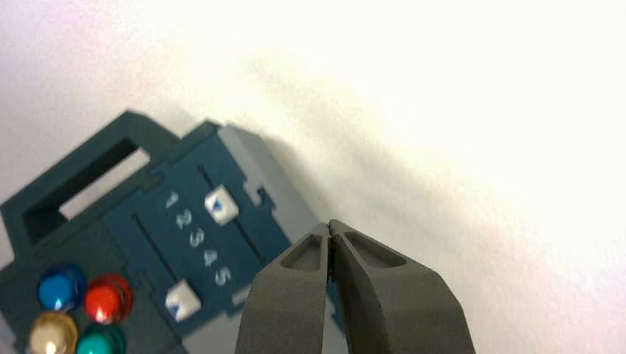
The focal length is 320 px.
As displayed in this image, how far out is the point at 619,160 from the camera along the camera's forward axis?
0.885 feet

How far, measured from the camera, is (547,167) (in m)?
0.273

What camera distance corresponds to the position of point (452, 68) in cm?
27.8

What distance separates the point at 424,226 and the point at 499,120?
11.5 cm

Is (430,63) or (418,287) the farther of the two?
(430,63)

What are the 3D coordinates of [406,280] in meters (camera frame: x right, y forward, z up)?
(0.024, 0.081, -0.027)

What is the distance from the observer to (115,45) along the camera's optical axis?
30.1 cm

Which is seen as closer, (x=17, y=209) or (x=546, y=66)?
(x=17, y=209)

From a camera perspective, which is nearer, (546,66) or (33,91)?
(546,66)

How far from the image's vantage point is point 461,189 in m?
0.279

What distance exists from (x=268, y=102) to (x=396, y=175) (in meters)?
0.135

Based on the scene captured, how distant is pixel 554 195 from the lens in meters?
0.273

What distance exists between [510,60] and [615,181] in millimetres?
138

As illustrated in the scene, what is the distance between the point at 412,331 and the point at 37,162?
384mm

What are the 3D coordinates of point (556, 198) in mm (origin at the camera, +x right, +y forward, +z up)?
(215, 273, -21)

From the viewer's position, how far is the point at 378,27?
283 millimetres

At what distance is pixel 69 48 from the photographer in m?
0.305

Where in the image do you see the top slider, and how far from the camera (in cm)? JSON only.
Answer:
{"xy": [222, 205], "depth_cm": 19.7}
